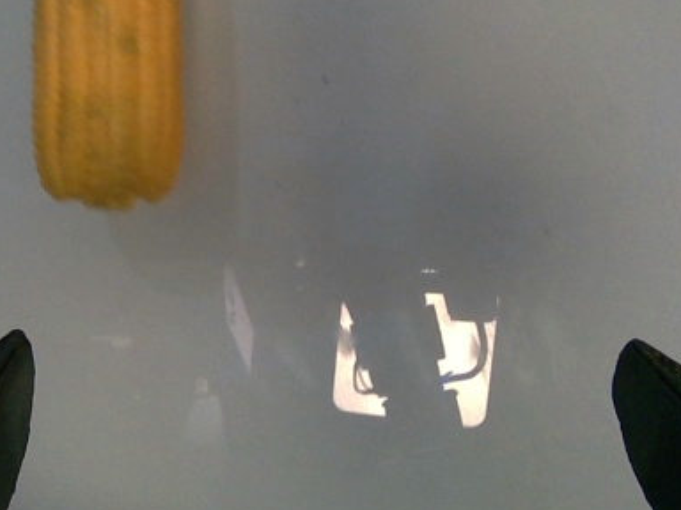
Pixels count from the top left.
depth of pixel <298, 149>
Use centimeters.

26.1

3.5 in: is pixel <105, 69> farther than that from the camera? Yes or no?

yes

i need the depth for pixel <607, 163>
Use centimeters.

26.0

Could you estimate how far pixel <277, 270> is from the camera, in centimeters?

26.5

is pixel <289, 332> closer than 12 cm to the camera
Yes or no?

no

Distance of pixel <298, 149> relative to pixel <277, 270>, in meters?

0.046

